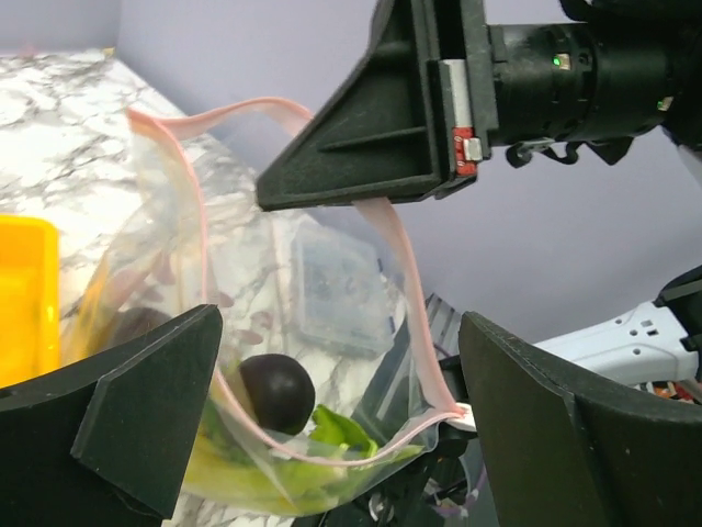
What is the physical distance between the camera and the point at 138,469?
0.311ft

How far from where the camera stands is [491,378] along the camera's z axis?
0.111 meters

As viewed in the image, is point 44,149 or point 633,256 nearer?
point 44,149

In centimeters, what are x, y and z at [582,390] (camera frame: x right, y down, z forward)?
(4.3, 2.3, 8.0)

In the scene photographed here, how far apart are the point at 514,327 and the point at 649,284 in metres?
0.213

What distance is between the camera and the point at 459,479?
20.73 inches

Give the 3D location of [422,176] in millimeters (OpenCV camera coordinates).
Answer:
(30, -40, 185)

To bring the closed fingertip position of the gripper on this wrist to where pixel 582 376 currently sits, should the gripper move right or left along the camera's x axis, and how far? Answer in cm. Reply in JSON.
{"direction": "right", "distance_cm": 5.4}

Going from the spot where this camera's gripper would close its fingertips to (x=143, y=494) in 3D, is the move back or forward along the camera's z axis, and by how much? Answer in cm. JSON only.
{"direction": "back", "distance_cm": 5.3}

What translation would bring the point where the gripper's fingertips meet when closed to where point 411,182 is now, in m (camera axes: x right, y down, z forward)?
(0.031, -0.056, 0.036)

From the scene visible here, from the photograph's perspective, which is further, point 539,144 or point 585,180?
point 585,180

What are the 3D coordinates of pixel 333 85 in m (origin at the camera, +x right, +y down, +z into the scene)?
(-0.031, -0.288, 0.672)

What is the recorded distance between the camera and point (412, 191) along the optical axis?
0.195 metres

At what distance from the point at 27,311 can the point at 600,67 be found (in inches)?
19.51

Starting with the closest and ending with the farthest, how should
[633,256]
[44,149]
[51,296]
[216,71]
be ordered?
1. [51,296]
2. [44,149]
3. [633,256]
4. [216,71]

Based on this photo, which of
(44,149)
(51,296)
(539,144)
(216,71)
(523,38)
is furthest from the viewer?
(216,71)

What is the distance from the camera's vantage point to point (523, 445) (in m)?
0.091

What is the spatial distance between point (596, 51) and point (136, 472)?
230 mm

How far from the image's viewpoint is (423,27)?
180 millimetres

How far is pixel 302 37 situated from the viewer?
0.657 metres

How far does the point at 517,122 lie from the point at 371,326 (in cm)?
45.6

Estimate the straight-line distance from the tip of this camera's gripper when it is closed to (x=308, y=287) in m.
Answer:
0.475

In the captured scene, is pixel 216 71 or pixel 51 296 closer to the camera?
pixel 51 296

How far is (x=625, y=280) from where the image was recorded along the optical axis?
2.087 ft

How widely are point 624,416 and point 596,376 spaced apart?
0.109 ft

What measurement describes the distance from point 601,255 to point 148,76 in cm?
84.1

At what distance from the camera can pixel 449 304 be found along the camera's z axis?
77.7 cm
